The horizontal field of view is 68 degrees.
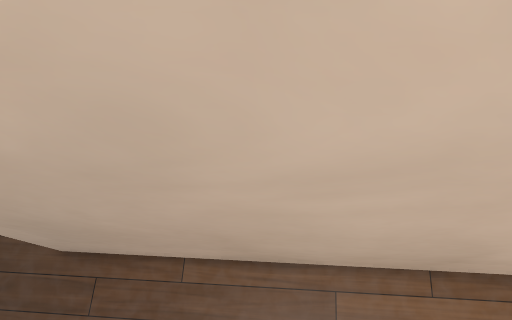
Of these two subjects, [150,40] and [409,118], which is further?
[409,118]

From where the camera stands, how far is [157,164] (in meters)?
0.424

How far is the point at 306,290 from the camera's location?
3.964 feet

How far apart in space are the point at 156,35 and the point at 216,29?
36 mm

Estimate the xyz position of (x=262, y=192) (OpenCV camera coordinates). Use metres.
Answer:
(0.009, 0.043, 0.501)

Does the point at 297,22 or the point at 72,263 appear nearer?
the point at 297,22

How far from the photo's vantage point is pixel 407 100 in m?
0.267

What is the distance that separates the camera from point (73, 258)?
1.308 meters

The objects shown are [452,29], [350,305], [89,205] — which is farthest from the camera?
[350,305]

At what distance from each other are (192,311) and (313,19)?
118.3 cm

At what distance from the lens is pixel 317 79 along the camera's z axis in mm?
250

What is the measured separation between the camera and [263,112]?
296mm

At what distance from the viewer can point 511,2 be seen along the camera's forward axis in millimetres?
180

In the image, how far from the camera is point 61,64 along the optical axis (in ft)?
0.825

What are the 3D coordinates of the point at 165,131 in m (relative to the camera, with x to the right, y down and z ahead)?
(-0.082, -0.026, 0.340)

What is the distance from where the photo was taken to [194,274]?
125.5 cm

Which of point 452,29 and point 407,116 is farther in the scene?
point 407,116

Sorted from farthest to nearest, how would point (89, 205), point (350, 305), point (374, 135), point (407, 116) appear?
point (350, 305) > point (89, 205) > point (374, 135) > point (407, 116)

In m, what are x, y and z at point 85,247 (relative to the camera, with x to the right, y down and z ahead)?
(-0.532, 0.273, 1.175)

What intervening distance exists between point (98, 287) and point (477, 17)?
1.347 meters

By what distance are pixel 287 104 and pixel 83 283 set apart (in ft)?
4.100

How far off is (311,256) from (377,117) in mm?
822

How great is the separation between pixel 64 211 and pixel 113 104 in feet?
1.571
